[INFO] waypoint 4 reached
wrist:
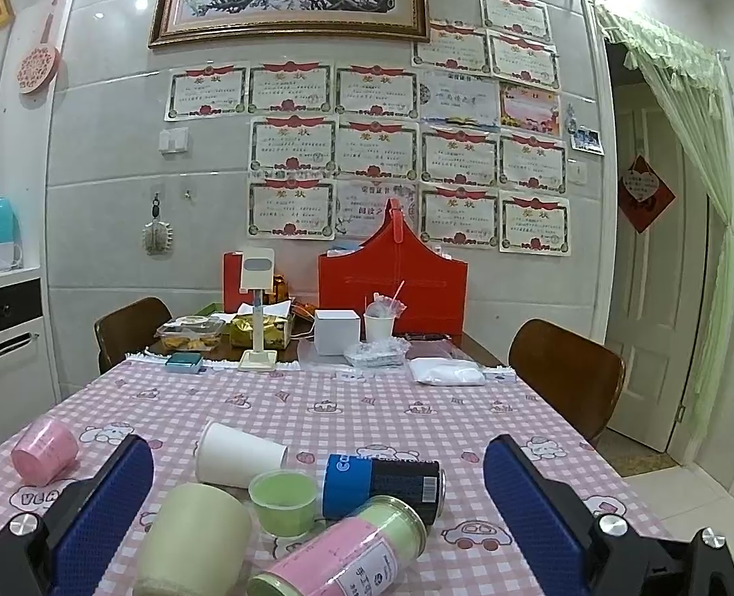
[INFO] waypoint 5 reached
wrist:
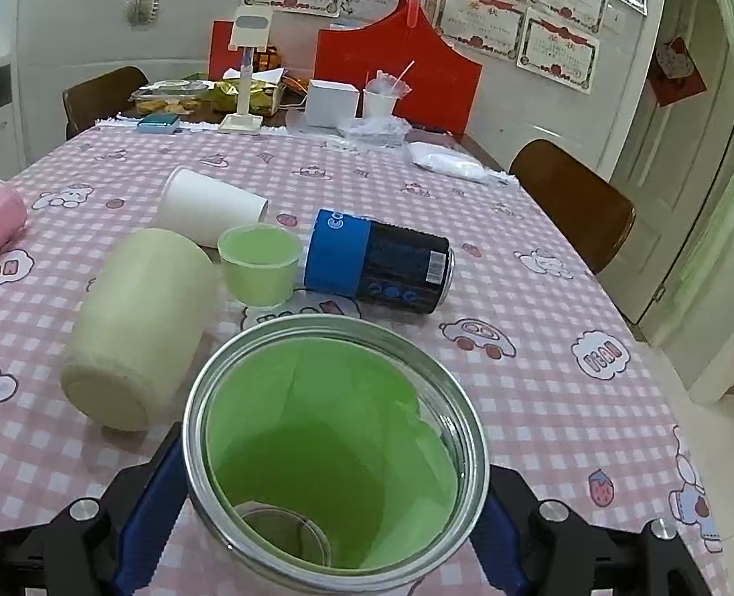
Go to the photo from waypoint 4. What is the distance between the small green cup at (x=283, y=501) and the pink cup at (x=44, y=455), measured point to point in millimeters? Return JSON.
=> {"value_mm": 272}
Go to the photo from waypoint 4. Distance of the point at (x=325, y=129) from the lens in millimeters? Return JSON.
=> {"value_mm": 1240}
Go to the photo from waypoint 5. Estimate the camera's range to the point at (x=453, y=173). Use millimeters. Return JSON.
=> {"value_mm": 680}
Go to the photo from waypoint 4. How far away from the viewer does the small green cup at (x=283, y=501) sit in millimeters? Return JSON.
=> {"value_mm": 347}
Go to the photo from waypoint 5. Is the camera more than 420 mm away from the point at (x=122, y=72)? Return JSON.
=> {"value": true}
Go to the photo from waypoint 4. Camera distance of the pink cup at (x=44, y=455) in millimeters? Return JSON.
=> {"value_mm": 321}
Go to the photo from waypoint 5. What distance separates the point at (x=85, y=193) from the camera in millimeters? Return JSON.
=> {"value_mm": 400}
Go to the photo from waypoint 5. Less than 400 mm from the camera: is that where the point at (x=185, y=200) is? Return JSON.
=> {"value": true}
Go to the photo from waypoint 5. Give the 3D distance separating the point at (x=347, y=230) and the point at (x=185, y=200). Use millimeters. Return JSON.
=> {"value_mm": 140}
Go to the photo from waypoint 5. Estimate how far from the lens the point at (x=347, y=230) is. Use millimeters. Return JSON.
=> {"value_mm": 310}
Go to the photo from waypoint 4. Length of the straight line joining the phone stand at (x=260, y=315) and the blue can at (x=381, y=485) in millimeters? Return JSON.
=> {"value_mm": 538}
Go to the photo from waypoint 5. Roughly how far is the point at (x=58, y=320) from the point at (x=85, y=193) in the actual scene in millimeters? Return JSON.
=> {"value_mm": 233}
